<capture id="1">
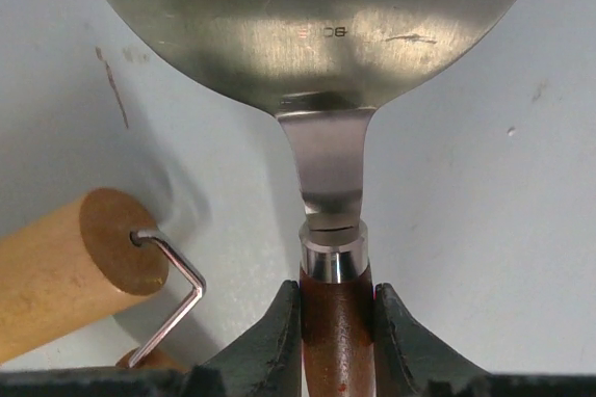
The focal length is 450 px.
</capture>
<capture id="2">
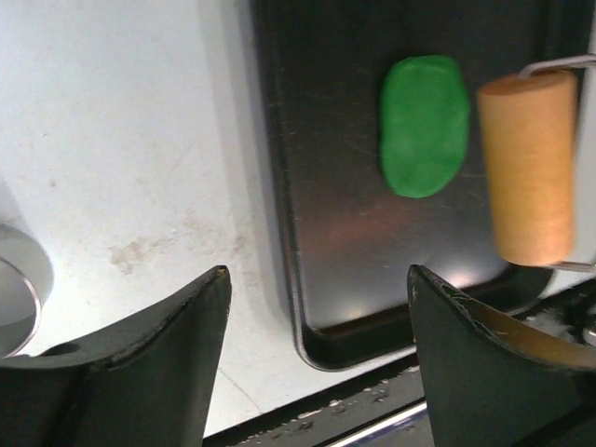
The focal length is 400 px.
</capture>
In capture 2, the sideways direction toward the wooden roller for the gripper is right.
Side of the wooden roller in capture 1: left.
